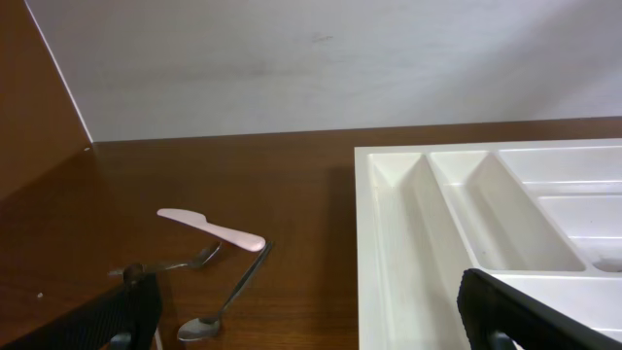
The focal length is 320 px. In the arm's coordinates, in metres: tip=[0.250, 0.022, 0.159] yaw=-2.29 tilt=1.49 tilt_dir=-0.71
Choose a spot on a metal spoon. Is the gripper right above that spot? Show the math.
Metal spoon: pixel (201, 329)
Spot straight below the gripper: below the picture
Gap right in the picture: about -0.107 m
Gap up in the picture: about 0.099 m
Picture right, in the arm's axes = (cos(yaw), sin(yaw)) = (cos(-2.29), sin(-2.29)) = (-0.659, -0.752)
Picture up, in the arm's axes = (-sin(yaw), cos(yaw)) = (0.752, -0.659)
Move = gap right * picture right + gap up * picture up = -0.107 * (-0.659, -0.752) + 0.099 * (0.752, -0.659) = (0.145, 0.015) m
Goal = tip + move = (0.250, 0.022) + (0.145, 0.015) = (0.395, 0.037) m
Distance to move = sqrt(0.145^2 + 0.015^2) = 0.146 m
Lined up (within 0.02 m)? 0.146 >= 0.02, so no
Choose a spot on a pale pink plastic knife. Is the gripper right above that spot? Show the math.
Pale pink plastic knife: pixel (247, 241)
Spot straight below the gripper: below the picture
Gap right in the picture: about -0.088 m
Gap up in the picture: about 0.208 m
Picture right, in the arm's axes = (cos(yaw), sin(yaw)) = (cos(-2.29), sin(-2.29)) = (-0.659, -0.752)
Picture up, in the arm's axes = (-sin(yaw), cos(yaw)) = (0.752, -0.659)
Move = gap right * picture right + gap up * picture up = -0.088 * (-0.659, -0.752) + 0.208 * (0.752, -0.659) = (0.214, -0.071) m
Goal = tip + move = (0.250, 0.022) + (0.214, -0.071) = (0.464, -0.049) m
Distance to move = sqrt(0.214^2 + (-0.071)^2) = 0.225 m
Lined up (within 0.02 m)? 0.225 >= 0.02, so no
